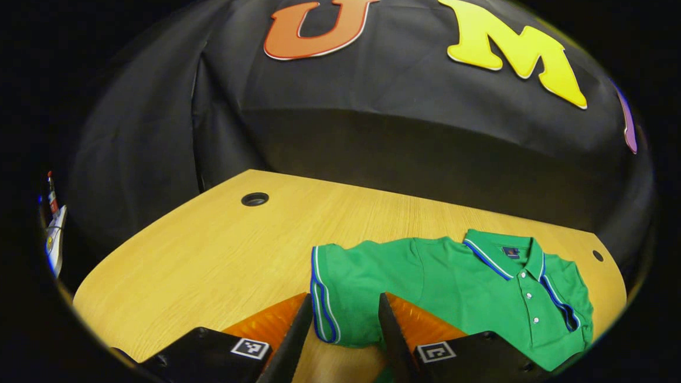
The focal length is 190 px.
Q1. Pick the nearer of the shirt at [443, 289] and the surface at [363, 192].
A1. shirt at [443, 289]

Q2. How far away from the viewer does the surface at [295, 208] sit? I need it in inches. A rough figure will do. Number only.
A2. 12

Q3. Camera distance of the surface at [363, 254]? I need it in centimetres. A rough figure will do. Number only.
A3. 21

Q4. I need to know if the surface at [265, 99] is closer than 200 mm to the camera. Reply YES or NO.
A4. NO

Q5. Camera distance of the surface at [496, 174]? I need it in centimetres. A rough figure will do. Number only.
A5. 27

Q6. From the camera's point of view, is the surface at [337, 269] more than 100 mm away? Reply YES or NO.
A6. YES

